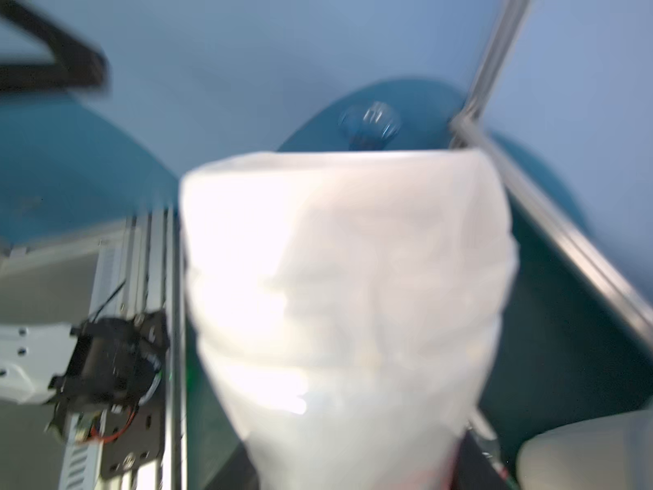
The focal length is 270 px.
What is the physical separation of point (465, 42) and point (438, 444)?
62.2cm

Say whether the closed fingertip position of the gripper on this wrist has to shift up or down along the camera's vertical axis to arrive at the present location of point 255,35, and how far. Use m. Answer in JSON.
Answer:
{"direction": "up", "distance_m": 0.333}

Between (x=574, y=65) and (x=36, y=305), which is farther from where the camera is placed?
(x=36, y=305)

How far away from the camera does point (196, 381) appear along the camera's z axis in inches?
18.03

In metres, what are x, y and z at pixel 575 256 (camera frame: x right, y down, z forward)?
(0.445, 0.020, 0.452)

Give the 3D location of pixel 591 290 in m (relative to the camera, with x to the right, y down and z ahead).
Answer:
(0.474, 0.077, 0.453)

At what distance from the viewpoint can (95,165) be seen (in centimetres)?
50.0

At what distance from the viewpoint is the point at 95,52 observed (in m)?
0.113

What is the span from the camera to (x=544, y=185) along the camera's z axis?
517mm

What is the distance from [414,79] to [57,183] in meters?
0.664

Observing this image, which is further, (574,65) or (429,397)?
(574,65)

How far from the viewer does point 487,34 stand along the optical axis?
0.474 metres

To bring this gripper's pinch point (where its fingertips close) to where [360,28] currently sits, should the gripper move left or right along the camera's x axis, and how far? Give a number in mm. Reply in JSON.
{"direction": "right", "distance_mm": 49}

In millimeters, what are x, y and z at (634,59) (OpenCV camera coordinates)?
(439, -246, 334)

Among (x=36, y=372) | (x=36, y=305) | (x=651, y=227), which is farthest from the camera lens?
(x=36, y=305)

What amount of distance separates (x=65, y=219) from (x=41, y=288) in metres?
0.122

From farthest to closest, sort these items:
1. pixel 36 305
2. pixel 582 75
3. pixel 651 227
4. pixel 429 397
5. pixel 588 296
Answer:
pixel 36 305 > pixel 588 296 > pixel 582 75 > pixel 651 227 > pixel 429 397

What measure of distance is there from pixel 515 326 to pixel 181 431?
0.550 m

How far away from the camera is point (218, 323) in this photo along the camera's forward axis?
69 millimetres

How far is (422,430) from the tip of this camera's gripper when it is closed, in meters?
0.041

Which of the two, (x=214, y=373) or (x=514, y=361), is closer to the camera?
(x=214, y=373)

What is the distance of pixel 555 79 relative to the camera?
442mm

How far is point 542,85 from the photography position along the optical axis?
0.466 meters

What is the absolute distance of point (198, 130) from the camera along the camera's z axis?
48.7cm

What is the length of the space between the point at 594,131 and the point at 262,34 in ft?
1.811

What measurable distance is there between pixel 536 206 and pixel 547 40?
283 millimetres

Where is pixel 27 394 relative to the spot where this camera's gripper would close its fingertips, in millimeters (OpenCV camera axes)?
(-279, 83, 191)
